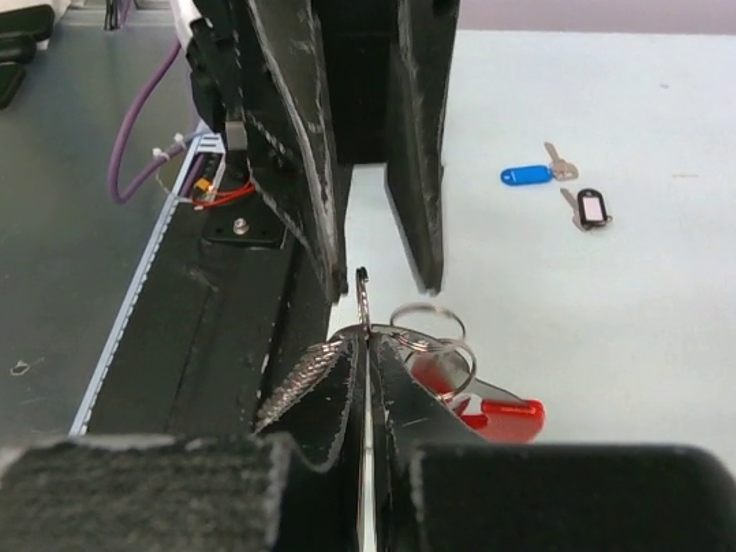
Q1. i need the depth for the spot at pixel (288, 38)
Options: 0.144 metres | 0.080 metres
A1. 0.144 metres

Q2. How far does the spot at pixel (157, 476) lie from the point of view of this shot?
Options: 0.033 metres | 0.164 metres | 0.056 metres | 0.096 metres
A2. 0.033 metres

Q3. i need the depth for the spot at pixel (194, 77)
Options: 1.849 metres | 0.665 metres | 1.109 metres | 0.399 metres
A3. 0.399 metres

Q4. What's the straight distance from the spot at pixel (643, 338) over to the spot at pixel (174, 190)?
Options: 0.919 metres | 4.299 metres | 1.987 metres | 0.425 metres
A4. 0.425 metres

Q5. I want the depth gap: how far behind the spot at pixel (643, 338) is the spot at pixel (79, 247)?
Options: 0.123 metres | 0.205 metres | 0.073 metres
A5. 0.073 metres

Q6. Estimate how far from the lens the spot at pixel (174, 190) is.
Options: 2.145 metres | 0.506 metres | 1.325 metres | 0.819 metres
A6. 0.506 metres

